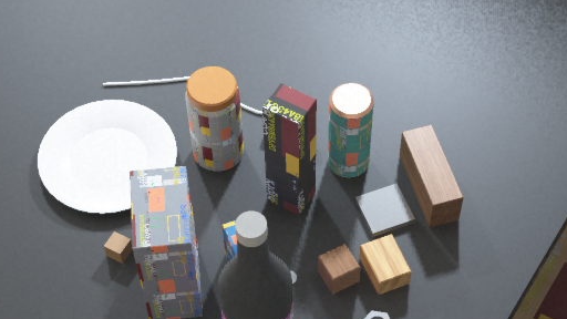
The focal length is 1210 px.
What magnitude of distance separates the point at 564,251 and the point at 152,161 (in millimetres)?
949

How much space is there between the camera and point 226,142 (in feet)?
4.88

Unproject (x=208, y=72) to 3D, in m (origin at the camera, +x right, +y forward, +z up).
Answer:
(-0.089, 1.451, 0.103)

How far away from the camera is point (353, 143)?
1464 millimetres

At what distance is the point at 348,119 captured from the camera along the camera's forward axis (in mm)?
1423

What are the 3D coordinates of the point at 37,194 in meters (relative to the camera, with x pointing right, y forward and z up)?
(-0.306, 1.524, -0.044)

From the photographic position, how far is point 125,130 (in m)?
1.57

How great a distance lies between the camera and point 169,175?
1331 millimetres

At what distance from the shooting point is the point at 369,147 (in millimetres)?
1499

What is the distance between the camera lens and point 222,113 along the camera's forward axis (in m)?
1.44

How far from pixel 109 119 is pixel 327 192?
0.30 meters

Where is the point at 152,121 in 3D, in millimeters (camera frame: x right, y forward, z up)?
(-169, 1570, 49)

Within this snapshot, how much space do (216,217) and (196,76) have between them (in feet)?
0.59

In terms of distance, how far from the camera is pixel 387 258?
56.21 inches

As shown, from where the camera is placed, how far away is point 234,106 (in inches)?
56.91

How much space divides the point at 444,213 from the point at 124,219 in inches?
15.52
